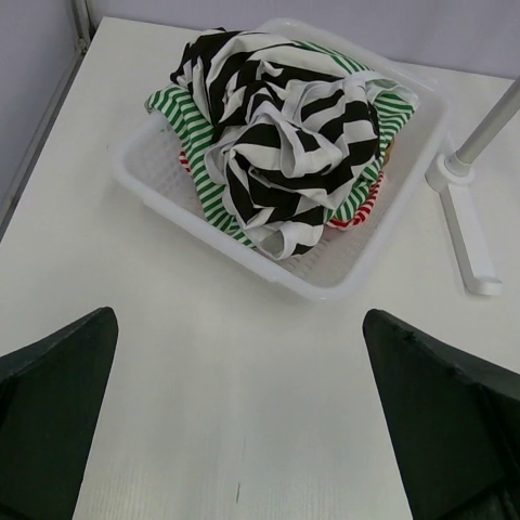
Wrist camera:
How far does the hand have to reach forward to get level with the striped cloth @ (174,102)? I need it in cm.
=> 32.7 cm in the pointing direction.
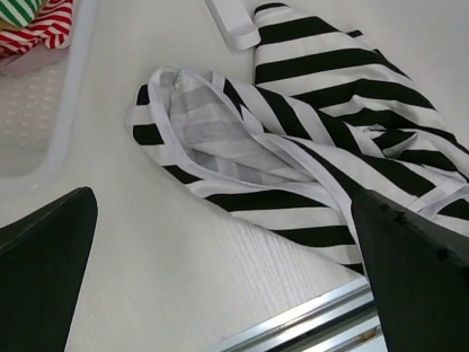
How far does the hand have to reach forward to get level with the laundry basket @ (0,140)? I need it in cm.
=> 19.1 cm in the pointing direction.
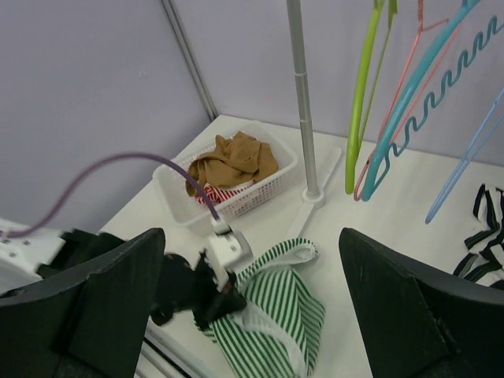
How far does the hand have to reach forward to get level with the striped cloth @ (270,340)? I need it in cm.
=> 6.2 cm in the pointing direction.
